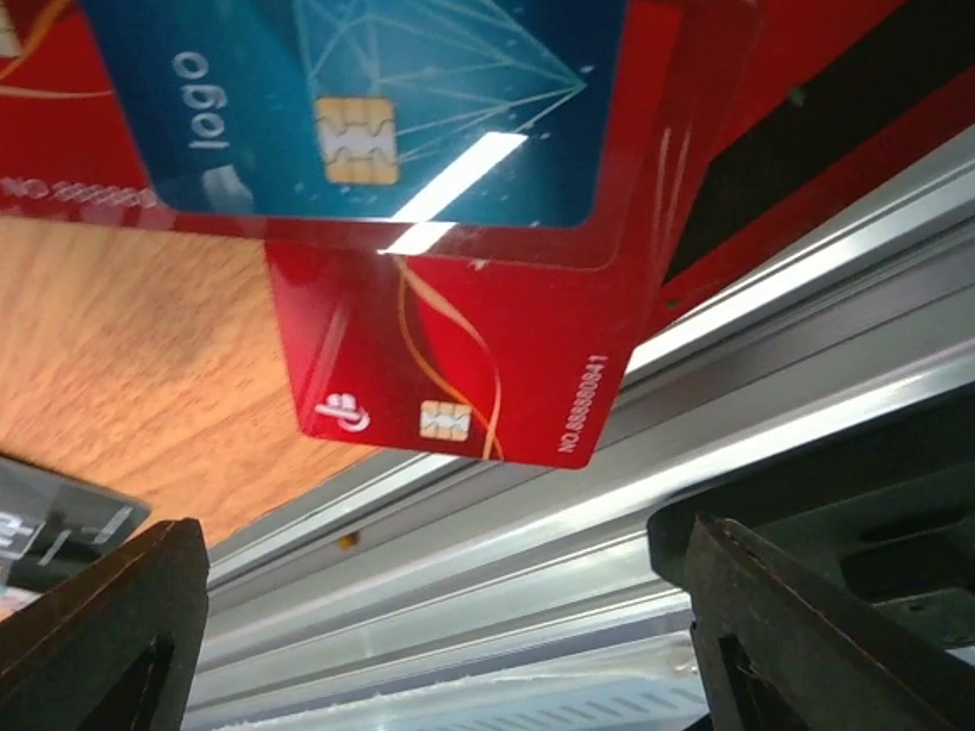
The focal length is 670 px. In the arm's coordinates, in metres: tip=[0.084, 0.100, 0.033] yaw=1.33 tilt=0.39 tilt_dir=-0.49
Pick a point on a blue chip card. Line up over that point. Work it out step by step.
Blue chip card: at (317, 68)
Going straight down, the gripper lands at: (463, 403)
Offset right in the image ~ -0.016 m
Offset up in the image ~ 0.059 m
Image right, in the arm's axes = (cos(yaw), sin(yaw)) = (cos(1.33), sin(1.33)) = (0.238, 0.971)
Image up, in the arm's axes = (-sin(yaw), cos(yaw)) = (-0.971, 0.238)
Move = offset right * image right + offset up * image up = -0.016 * (0.238, 0.971) + 0.059 * (-0.971, 0.238) = (-0.061, -0.001) m
New position = tip + move = (0.084, 0.100) + (-0.061, -0.001) = (0.023, 0.099) m
Length of the move = sqrt((-0.061)**2 + (-0.001)**2) = 0.061 m
Lined up already (within 0.02 m)? 0.061 >= 0.02, so no
